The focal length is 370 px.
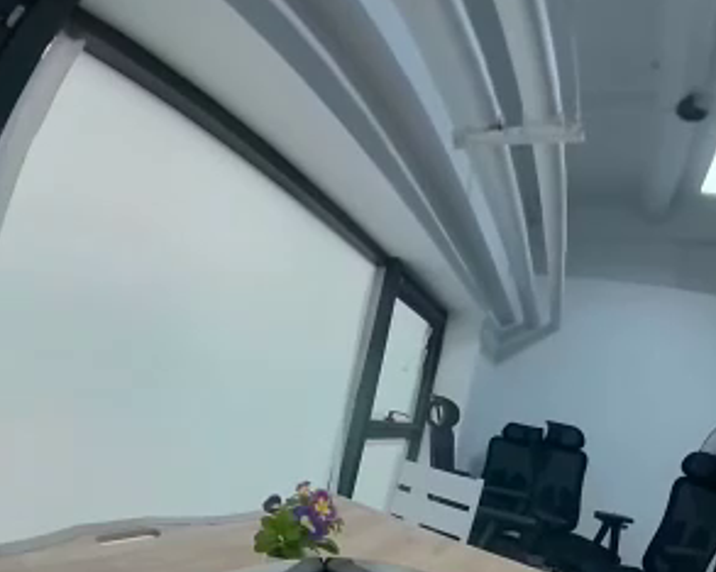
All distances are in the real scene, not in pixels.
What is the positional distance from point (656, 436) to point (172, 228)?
3524mm

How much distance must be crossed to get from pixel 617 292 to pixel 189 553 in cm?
368.8

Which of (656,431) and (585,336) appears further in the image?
(585,336)

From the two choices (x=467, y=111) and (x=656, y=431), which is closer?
(x=467, y=111)

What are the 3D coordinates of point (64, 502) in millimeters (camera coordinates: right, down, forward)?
(-724, 496, 627)

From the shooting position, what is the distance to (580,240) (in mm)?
3383

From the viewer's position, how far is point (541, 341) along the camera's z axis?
3.172 metres

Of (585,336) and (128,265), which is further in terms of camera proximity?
(585,336)

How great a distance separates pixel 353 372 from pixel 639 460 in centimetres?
256.6

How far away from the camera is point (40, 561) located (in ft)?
0.970

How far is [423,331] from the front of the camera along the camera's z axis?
96.96 inches

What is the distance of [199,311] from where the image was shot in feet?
3.373

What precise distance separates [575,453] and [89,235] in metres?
2.821

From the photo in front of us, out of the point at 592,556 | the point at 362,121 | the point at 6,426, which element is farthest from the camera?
the point at 592,556

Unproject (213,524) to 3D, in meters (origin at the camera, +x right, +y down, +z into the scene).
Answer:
(-0.288, 0.470, 0.595)

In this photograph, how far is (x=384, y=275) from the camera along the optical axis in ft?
6.186

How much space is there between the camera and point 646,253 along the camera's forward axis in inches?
120.50

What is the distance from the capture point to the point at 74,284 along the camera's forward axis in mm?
724

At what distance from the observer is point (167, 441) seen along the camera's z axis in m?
0.902

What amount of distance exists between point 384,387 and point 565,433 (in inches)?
52.65

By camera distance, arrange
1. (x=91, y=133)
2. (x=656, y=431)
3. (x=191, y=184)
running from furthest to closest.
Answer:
(x=656, y=431), (x=191, y=184), (x=91, y=133)

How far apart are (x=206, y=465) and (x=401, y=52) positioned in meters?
1.381

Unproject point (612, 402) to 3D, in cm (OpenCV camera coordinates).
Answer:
(214.9, 85.2, 269.3)
